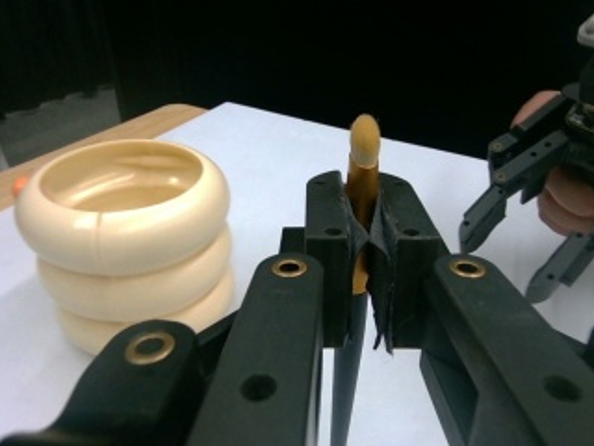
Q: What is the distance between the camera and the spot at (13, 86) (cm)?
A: approximately 215 cm
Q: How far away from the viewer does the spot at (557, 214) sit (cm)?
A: approximately 26 cm
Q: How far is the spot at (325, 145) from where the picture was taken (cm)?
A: approximately 50 cm
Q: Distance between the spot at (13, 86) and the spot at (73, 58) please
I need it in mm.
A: approximately 358 mm
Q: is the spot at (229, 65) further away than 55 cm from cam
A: yes
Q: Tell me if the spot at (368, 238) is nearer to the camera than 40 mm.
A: no
